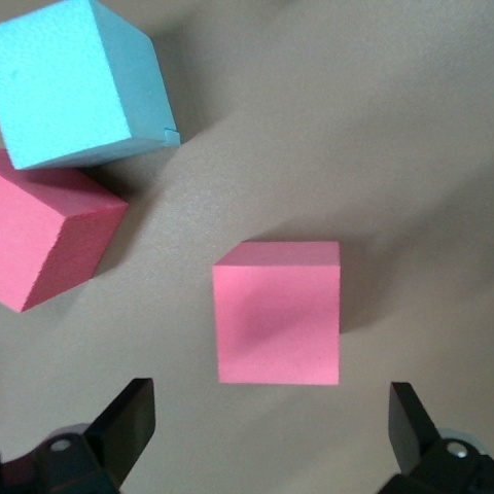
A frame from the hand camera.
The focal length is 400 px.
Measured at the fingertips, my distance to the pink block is 42 millimetres.
